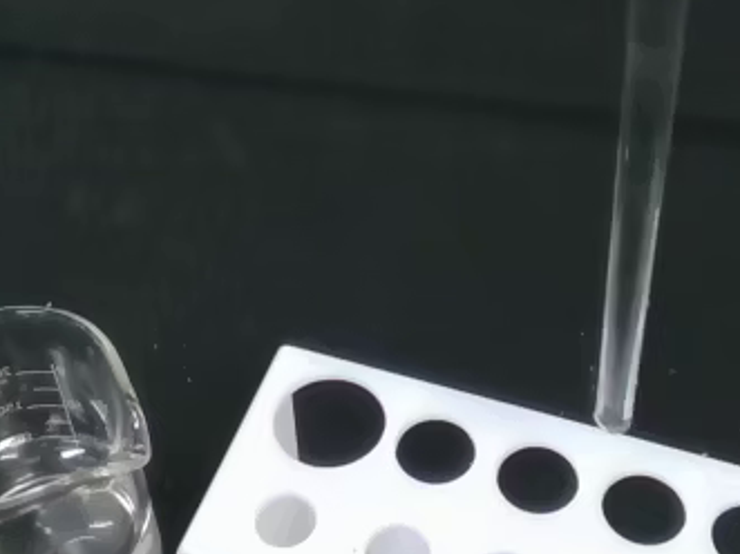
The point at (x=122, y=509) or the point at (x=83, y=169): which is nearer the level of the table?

the point at (x=83, y=169)

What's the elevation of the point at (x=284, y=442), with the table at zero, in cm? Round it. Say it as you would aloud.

nine centimetres

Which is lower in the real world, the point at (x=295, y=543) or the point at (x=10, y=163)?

the point at (x=10, y=163)

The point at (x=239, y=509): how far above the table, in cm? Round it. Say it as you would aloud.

nine centimetres

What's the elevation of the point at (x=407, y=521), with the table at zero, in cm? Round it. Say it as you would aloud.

nine centimetres

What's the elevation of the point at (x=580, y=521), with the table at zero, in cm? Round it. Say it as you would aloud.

nine centimetres

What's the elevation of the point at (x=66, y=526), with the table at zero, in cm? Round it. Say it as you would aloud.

seven centimetres

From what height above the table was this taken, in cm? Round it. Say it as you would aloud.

forty centimetres

